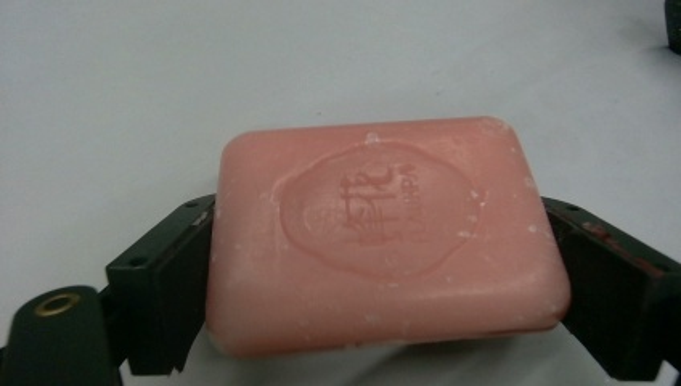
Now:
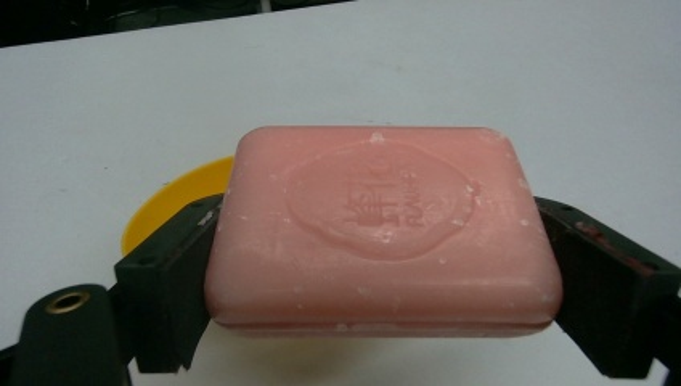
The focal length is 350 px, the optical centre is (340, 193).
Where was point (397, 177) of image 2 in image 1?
moved
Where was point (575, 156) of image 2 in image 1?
[284, 40]
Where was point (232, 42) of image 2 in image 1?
out of view
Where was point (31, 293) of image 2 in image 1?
out of view
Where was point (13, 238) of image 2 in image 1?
out of view
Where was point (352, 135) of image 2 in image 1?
moved
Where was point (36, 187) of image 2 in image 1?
out of view
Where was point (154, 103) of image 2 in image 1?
out of view
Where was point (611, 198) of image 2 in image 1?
[328, 103]
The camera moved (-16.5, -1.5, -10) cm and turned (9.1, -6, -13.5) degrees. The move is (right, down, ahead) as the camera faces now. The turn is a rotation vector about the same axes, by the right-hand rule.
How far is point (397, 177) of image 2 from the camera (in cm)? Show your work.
Same point in image 1: it moved, so can't triangulate
Depth ≈ 7.5 cm
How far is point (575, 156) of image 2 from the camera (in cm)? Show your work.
Same point in image 1: (284, 40)
Lens distortion: small
Corrected for the turn = (284, 40) rotated by (-9.1, 6, 13.5) degrees = (351, 99)
Parallax in x = 351 - 575 = -224 px
Pixels from centre = 351 - 340 = 11 px
Depth = (focal length × move right - pixels from centre × move ahead) / parallax = (350 × (-16.5) - 11 × (-10)) / (-224) = (-5775 - (-110)) / (-224) = -5665 / (-224) = 25.3 cm
